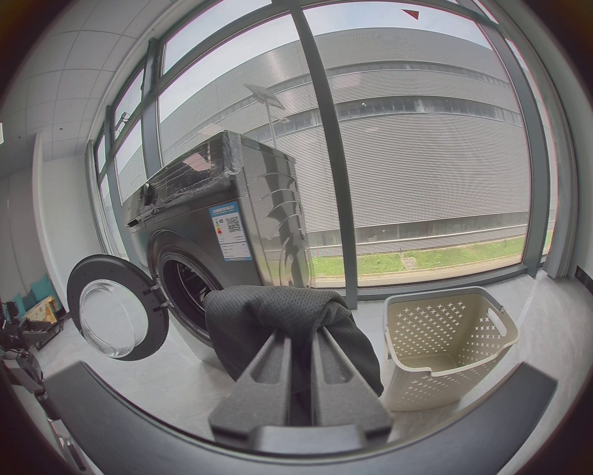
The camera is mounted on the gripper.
### What is the depth value of pixel 217,343 (millimetres)?
89

### how far the cloth at pixel 284,321 from pixel 220,270
(in millimetres)
300

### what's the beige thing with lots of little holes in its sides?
a plastic laundry basket

### Farther one, the cloth at pixel 284,321 or pixel 373,264?
pixel 373,264

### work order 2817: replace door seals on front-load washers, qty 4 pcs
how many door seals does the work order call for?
4 pcs

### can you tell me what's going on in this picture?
a gripper is holding a dark piece of fabric in front of a washing machine with its door open, with a basket on the floor and big windows behind.

### Compute the depth of pixel 409,231 in camera coordinates. (in millimetres)
771

